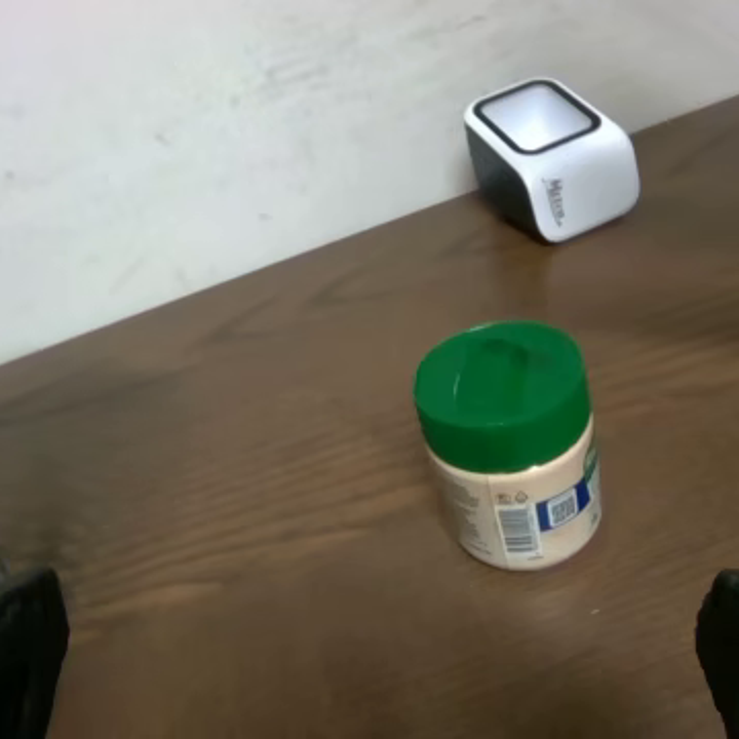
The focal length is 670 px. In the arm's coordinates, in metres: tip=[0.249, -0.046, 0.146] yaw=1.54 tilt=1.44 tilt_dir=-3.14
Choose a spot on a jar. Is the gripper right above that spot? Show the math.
Jar: pixel (501, 391)
Going straight down, the gripper lands: below the picture
Offset right in the picture ≈ 0.029 m
Offset up in the picture ≈ 0.141 m
Picture right, in the arm's axes = (cos(yaw), sin(yaw)) = (cos(1.54), sin(1.54)) = (0.031, 1.000)
Picture up, in the arm's axes = (-sin(yaw), cos(yaw)) = (-1.000, 0.031)
Move = offset right × picture right + offset up × picture up = 0.029 × (0.031, 1.000) + 0.141 × (-1.000, 0.031) = (-0.140, 0.033) m
Goal = tip + move = (0.249, -0.046) + (-0.140, 0.033) = (0.109, -0.013) m
Length of the move = √((-0.140)² + 0.033²) = 0.144 m
Lined up (within 0.02 m)? 0.144 ≥ 0.02, so no
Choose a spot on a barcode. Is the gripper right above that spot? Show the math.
Barcode: pixel (516, 516)
Going straight down, the gripper lands: below the picture
Offset right in the picture ≈ 0.024 m
Offset up in the picture ≈ 0.121 m
Picture right, in the arm's axes = (cos(yaw), sin(yaw)) = (cos(1.54), sin(1.54)) = (0.031, 1.000)
Picture up, in the arm's axes = (-sin(yaw), cos(yaw)) = (-1.000, 0.031)
Move = offset right × picture right + offset up × picture up = 0.024 × (0.031, 1.000) + 0.121 × (-1.000, 0.031) = (-0.120, 0.028) m
Goal = tip + move = (0.249, -0.046) + (-0.120, 0.028) = (0.129, -0.018) m
Length of the move = √((-0.120)² + 0.028²) = 0.123 m
Lined up (within 0.02 m)? 0.123 ≥ 0.02, so no
